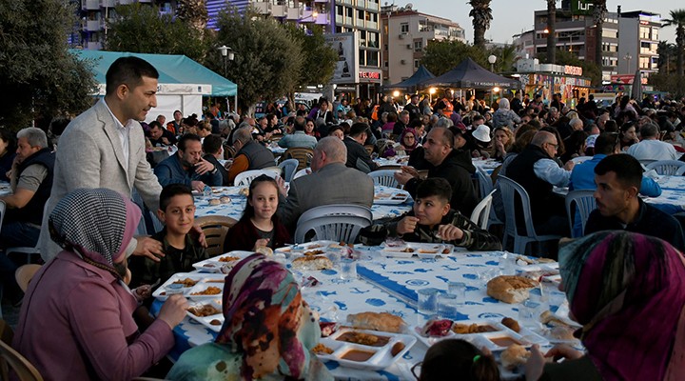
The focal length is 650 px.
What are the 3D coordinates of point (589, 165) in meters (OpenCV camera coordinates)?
(2.42, -0.25, 6.37)

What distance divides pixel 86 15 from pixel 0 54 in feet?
221

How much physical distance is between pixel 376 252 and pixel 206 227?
60.9 inches

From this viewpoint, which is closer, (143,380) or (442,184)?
(143,380)

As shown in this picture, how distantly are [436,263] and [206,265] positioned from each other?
1.43 m

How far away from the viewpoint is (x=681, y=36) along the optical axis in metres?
79.0

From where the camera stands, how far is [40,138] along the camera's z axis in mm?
6695

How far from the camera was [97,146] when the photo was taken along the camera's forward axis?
4.15 metres

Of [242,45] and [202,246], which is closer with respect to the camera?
[202,246]

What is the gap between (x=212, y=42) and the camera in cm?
3909

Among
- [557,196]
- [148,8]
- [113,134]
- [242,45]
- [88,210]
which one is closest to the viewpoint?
[88,210]

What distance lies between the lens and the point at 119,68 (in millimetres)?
4273

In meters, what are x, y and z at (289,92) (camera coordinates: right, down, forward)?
(-3.05, -5.63, 37.56)

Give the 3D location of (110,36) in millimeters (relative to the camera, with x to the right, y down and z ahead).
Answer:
(-16033, -10634, 45000)

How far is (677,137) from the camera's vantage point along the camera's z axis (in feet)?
48.3

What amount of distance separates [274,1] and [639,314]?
69.9 meters

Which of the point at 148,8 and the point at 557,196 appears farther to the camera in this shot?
the point at 148,8

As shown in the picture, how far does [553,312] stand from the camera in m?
3.03

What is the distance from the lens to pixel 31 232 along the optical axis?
6508 mm

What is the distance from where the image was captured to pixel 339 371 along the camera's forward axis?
8.07 feet

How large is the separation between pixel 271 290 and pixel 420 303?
1.28m

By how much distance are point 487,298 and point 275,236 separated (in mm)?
2057

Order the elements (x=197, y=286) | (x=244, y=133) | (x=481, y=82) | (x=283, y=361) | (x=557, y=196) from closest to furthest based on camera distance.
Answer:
(x=283, y=361)
(x=197, y=286)
(x=557, y=196)
(x=244, y=133)
(x=481, y=82)
